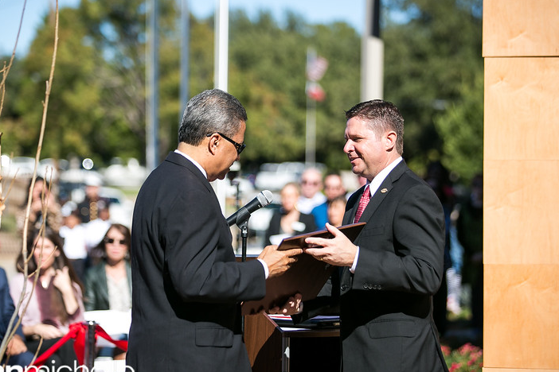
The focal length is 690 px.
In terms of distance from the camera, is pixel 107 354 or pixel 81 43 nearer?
pixel 107 354

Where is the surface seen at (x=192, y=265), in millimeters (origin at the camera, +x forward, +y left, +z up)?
(2980, 375, -341)

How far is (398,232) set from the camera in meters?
3.23

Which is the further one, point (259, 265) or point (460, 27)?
point (460, 27)

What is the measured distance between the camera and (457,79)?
170 feet

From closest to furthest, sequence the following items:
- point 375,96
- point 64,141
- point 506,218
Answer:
point 506,218, point 375,96, point 64,141

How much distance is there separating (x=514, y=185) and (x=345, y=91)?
61.0m

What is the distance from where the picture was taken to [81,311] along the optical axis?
6.57 m

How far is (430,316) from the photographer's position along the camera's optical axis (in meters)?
3.37

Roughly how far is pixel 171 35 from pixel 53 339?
35956 millimetres

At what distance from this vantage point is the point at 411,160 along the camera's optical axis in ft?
175

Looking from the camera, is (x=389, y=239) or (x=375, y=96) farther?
(x=375, y=96)

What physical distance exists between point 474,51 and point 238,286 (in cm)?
5154

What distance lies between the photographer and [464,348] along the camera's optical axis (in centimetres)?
787

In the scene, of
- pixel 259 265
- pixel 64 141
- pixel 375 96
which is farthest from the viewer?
pixel 64 141

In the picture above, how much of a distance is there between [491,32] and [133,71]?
39888 millimetres

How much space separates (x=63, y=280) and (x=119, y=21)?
122ft

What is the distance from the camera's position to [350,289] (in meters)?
3.32

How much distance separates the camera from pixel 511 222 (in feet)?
12.7

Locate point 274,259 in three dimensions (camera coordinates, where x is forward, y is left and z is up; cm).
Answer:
(329, 2, -35)

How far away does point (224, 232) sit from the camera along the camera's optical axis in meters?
3.21

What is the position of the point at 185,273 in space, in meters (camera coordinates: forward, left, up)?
(2.97, 0.40, -0.37)

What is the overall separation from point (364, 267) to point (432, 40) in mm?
52368
